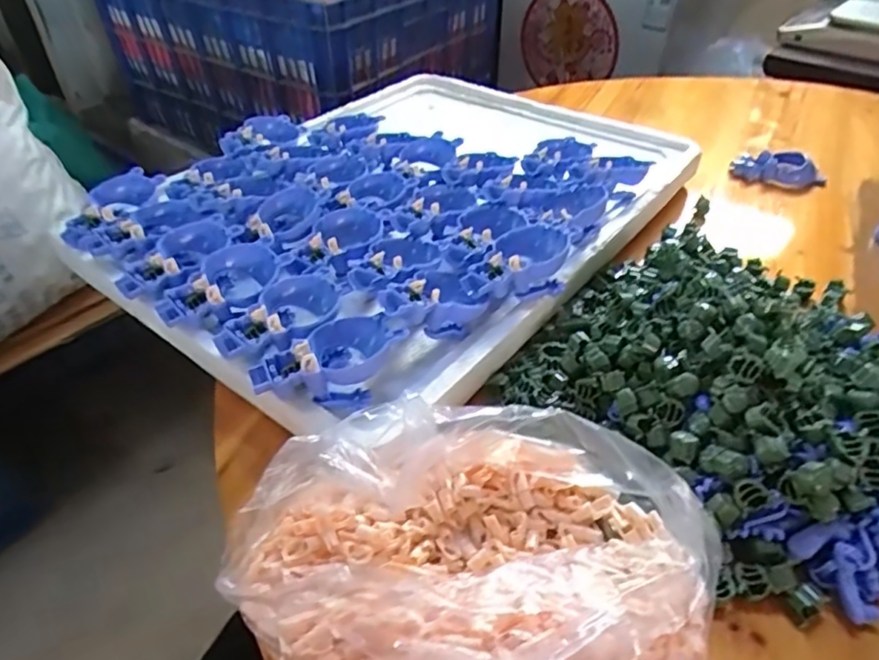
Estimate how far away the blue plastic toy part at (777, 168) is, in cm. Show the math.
Edge pixels: (730, 173), (823, 176)
Physical size ≈ 11.2 cm
Apparent size = √((823 − 730)² + (176 − 173)²) = 93 px
Focal length ≈ 590 px
Depth = focal length × physical size ÷ apparent size = 590 × 11.2 ÷ 93 = 71.1 cm
